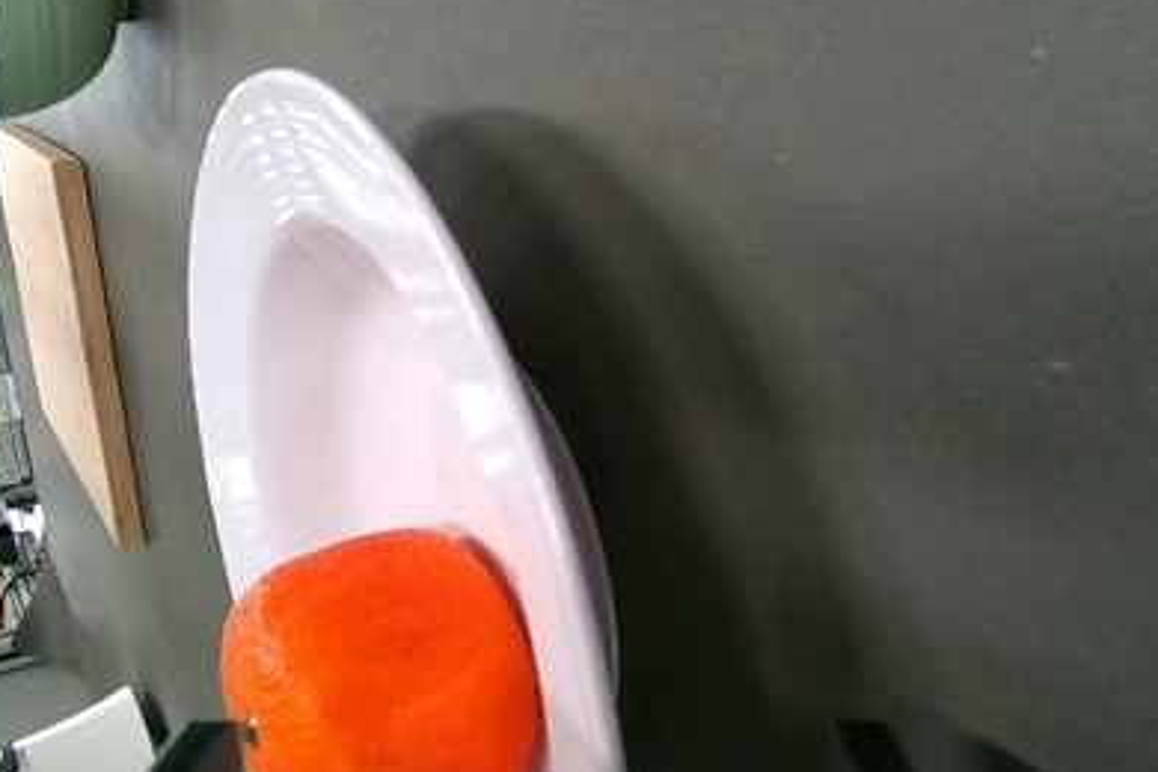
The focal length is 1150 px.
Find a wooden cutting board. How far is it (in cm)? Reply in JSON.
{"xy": [40, 176], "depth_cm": 66.9}
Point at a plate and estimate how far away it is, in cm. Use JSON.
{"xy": [363, 405], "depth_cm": 27.6}
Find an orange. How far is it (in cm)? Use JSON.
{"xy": [378, 657], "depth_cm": 21.9}
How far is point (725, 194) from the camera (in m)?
0.168
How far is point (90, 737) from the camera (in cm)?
79.9
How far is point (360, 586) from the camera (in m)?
0.230
